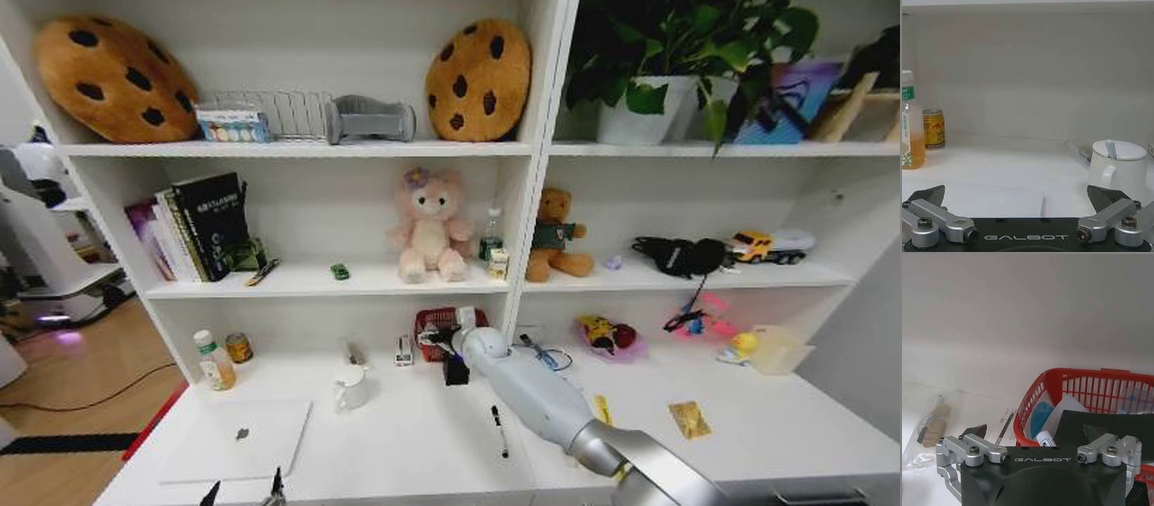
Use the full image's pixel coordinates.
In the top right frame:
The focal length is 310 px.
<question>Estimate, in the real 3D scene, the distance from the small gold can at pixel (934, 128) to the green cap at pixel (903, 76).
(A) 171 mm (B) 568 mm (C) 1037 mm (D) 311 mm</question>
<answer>A</answer>
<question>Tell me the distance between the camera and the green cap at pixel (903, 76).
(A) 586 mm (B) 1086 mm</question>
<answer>A</answer>
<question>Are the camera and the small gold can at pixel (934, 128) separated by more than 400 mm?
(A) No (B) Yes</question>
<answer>B</answer>
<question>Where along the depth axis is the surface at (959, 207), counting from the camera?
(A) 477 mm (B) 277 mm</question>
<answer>A</answer>
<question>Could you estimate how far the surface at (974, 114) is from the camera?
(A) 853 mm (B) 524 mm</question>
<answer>A</answer>
